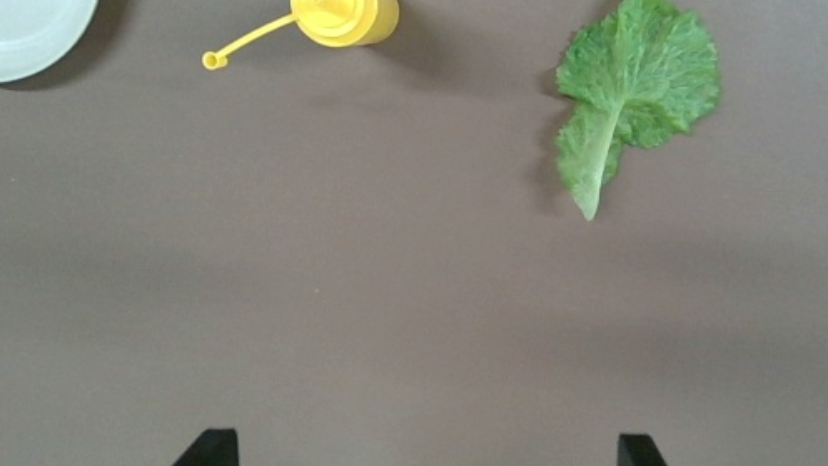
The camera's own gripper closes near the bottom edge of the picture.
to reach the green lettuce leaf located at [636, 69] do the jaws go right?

Yes.

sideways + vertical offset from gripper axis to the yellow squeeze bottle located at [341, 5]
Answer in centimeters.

Left by 5.9 cm / up by 14.9 cm.

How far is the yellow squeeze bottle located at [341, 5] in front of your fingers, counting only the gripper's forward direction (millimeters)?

198 mm.

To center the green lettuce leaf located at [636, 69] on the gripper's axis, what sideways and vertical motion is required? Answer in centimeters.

Right by 13.3 cm / up by 13.0 cm.

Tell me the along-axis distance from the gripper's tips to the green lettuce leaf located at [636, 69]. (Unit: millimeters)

334 mm.

